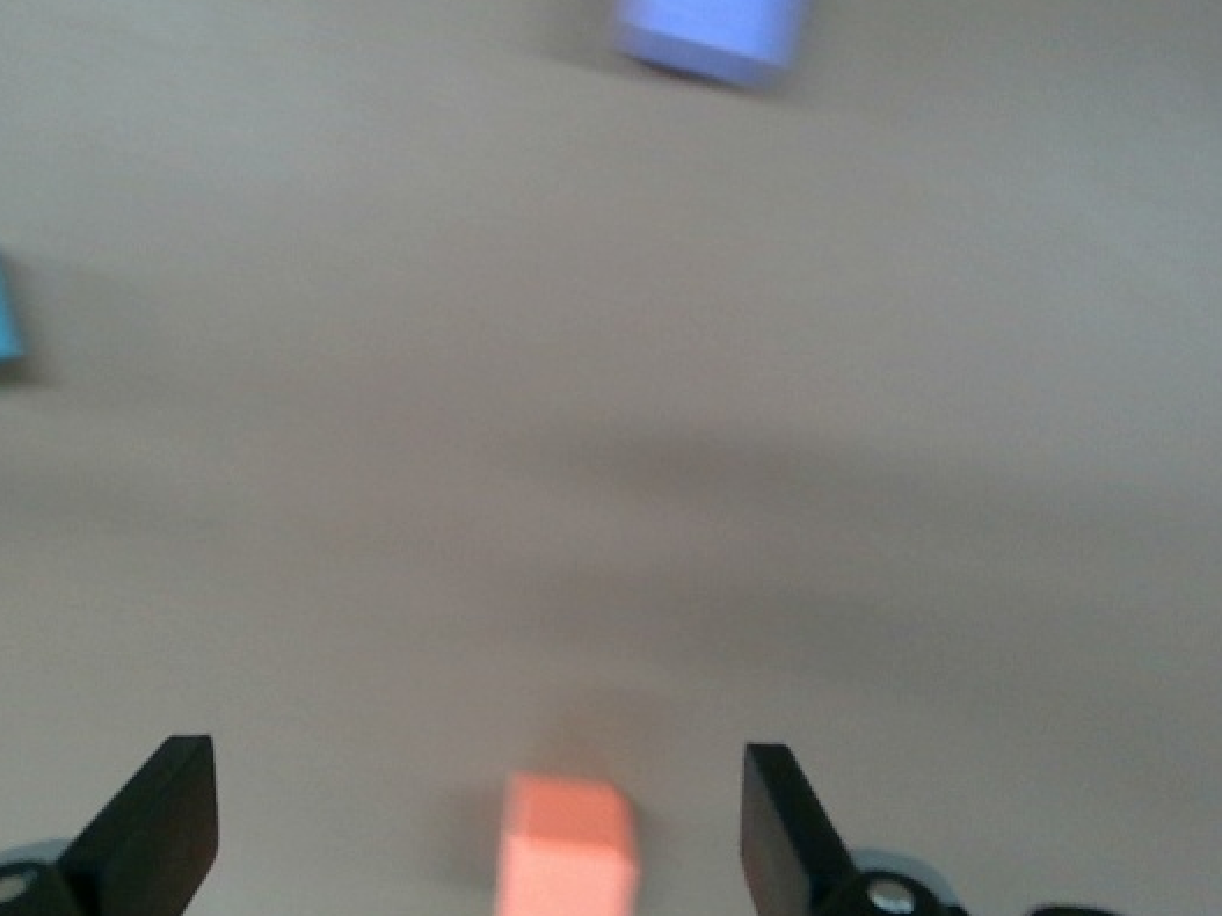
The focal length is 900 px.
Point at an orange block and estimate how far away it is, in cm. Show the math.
Pixel: (569, 859)
Opposite edges: (499, 861), (635, 876)
Size in the image = sqrt((635 - 499)^2 + (876 - 861)^2) = 137 px
Physical size: about 7.2 cm
Distance from the camera = focal length * physical size / size in the image = 900 * 7.2 / 137 = 47.3 cm
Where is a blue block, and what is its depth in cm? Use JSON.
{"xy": [713, 1], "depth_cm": 36.9}
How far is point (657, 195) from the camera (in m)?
0.445
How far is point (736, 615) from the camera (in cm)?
49.5
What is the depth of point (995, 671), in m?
0.503
